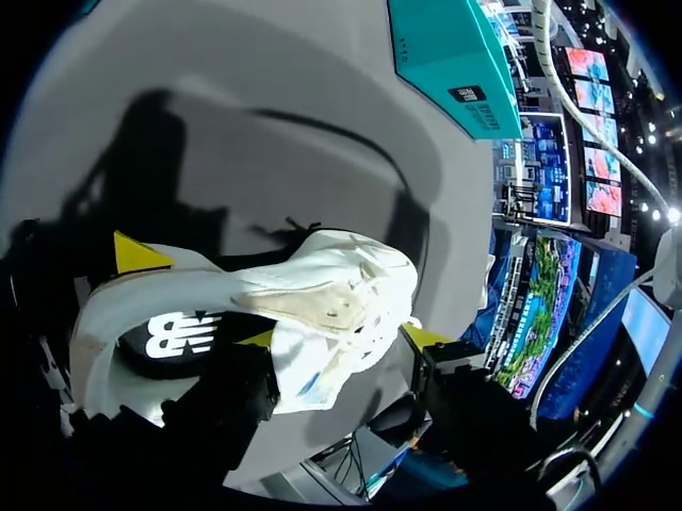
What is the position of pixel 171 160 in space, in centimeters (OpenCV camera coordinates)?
(-12.1, -5.9, 11.3)

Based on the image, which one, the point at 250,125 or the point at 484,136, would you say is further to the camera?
the point at 484,136

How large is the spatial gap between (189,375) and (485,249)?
2.639 ft

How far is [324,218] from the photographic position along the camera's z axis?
0.694ft

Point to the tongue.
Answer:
(331, 303)

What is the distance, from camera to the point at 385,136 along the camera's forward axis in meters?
0.250

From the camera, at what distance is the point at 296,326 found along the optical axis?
8.5cm

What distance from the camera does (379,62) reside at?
0.735 ft

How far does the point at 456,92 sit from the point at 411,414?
1585 mm

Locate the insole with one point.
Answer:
[171, 333]

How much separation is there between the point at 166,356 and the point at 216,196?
115 mm

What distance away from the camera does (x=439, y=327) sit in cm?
47.0

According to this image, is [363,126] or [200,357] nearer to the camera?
[200,357]

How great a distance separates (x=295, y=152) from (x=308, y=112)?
43 millimetres

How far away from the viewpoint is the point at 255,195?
16.3cm

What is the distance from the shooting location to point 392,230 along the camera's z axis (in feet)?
0.937

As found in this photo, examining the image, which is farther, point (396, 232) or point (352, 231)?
point (396, 232)

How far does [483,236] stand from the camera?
2.033ft

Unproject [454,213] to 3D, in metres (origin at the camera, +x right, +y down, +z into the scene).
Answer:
(0.222, -0.066, 0.421)
